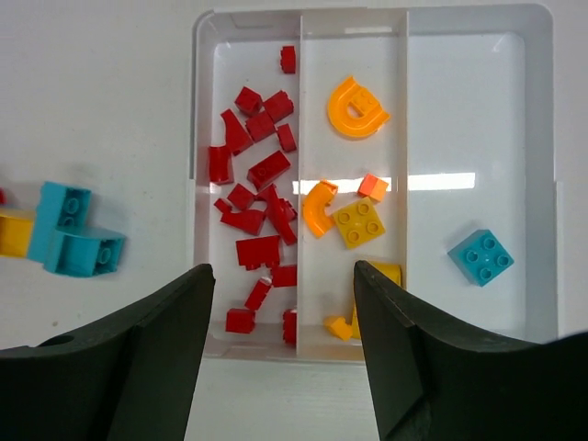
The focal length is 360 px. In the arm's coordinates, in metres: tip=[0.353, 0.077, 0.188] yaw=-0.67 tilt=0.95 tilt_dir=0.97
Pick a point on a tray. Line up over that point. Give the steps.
Tray: pixel (544, 138)
Spot straight below the gripper: (309, 260)
Offset right in the picture ≈ 0.178 m
Offset up in the picture ≈ 0.089 m
Picture right, in the arm's axes = (cos(yaw), sin(yaw)) = (cos(-0.67), sin(-0.67)) = (0.784, -0.621)
Picture up, in the arm's axes = (-sin(yaw), cos(yaw)) = (0.621, 0.784)
Move = offset right × picture right + offset up × picture up = 0.178 × (0.784, -0.621) + 0.089 × (0.621, 0.784) = (0.195, -0.041) m
New position = tip + move = (0.353, 0.077) + (0.195, -0.041) = (0.548, 0.036) m
Distance to move = √(0.195² + (-0.041)²) = 0.199 m
Already lined up (within 0.02 m)? 0.199 ≥ 0.02, so no
